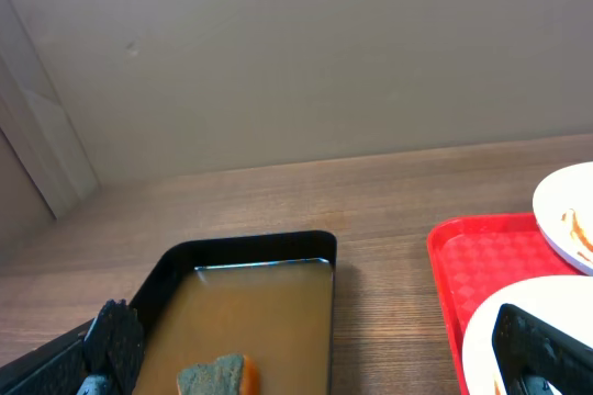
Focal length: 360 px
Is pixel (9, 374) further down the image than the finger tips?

Yes.

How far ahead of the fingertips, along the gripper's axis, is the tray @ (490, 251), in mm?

Roughly 225 millimetres ahead of the tips.

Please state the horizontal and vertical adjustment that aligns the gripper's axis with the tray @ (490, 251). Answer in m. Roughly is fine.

Move 0.17 metres right and 0.13 metres down.

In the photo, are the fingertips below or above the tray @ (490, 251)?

The fingertips appear below the tray @ (490, 251) in the photo.

